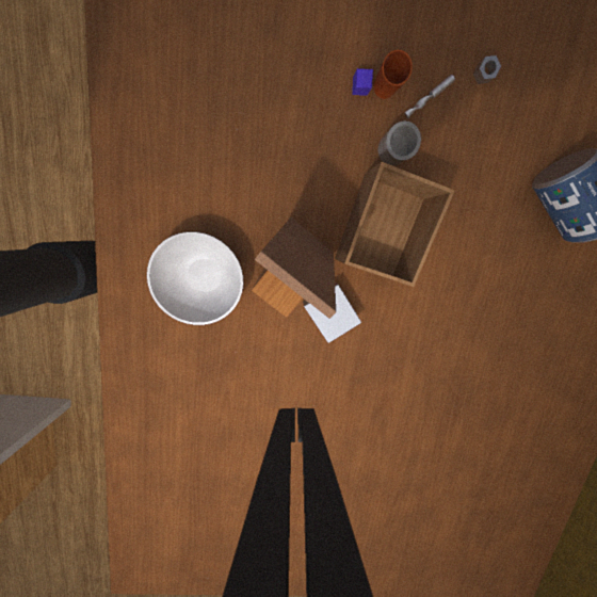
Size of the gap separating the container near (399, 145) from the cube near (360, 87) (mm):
56
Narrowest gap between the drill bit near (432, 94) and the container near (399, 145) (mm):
16
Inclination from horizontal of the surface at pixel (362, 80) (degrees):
1
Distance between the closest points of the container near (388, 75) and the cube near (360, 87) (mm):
7
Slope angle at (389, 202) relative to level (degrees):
0
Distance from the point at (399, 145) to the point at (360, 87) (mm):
91
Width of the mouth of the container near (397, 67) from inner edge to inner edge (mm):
35
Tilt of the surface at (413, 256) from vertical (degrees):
0
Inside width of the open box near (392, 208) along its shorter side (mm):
94
